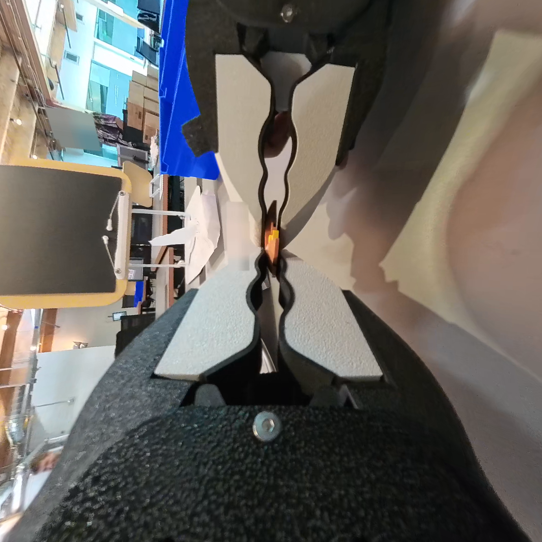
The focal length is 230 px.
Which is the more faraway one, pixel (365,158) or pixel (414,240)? pixel (365,158)
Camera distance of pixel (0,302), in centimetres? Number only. 46.2
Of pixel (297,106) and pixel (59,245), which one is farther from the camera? pixel (59,245)
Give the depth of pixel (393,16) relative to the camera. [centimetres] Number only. 15.7
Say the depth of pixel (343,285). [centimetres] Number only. 18.3
